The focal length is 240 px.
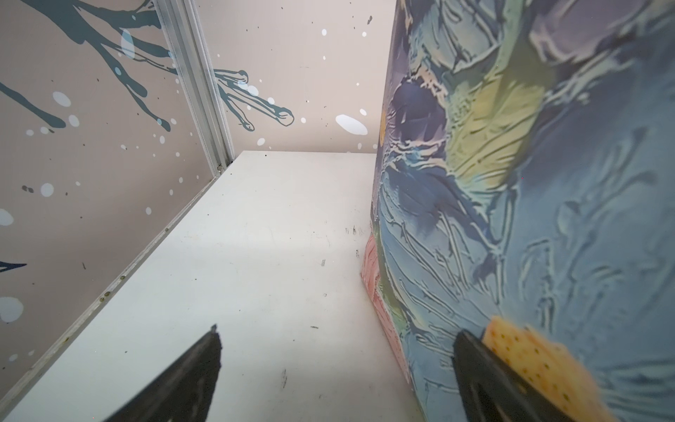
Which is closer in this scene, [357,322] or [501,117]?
[501,117]

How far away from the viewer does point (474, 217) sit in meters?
0.08

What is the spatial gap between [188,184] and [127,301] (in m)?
0.25

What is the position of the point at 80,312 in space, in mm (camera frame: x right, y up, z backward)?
(-292, -114, -270)

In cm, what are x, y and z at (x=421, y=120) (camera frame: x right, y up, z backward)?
(3.8, 3.5, -10.5)

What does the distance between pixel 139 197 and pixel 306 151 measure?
28.7cm

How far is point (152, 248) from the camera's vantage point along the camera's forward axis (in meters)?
0.35

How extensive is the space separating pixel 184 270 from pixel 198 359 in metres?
0.21

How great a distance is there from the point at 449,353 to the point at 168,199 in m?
0.44

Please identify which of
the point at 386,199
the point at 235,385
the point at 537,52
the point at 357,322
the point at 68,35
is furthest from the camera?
the point at 68,35

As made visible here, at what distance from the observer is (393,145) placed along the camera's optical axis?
12.5cm

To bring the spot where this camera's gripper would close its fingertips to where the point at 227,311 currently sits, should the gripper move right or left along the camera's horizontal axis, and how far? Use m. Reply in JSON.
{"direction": "left", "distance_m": 0.099}

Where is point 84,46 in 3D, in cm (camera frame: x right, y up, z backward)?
(-28.2, 16.6, -26.5)

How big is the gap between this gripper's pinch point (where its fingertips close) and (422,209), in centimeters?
6.6

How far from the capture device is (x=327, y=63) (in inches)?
16.23

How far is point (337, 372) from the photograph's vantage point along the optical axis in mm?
180

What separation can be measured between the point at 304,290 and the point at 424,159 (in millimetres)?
177

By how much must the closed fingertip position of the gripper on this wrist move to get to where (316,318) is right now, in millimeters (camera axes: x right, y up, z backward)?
(-17, -44, -119)

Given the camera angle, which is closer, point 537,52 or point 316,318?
point 537,52

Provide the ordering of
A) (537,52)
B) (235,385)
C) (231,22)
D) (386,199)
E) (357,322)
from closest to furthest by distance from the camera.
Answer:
(537,52) < (386,199) < (235,385) < (357,322) < (231,22)

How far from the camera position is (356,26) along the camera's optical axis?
0.38m

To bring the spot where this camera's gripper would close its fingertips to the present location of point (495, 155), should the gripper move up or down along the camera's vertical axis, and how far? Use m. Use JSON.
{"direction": "up", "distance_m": 0.065}

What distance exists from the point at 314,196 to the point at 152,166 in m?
0.25

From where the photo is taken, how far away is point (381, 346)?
7.61 inches

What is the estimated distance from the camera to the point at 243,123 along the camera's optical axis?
47.8cm

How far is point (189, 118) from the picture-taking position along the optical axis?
42.8 cm
